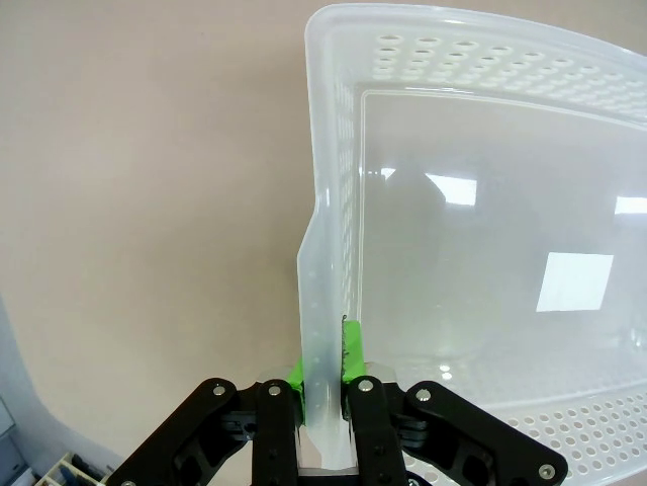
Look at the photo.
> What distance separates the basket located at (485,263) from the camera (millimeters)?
203 millimeters
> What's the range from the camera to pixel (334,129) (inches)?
4.2 inches
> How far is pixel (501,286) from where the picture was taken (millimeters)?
205 millimeters
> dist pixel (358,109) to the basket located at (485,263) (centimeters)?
11.5 centimeters
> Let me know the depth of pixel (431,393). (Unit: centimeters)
9.7 centimeters
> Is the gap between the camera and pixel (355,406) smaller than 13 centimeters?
Yes
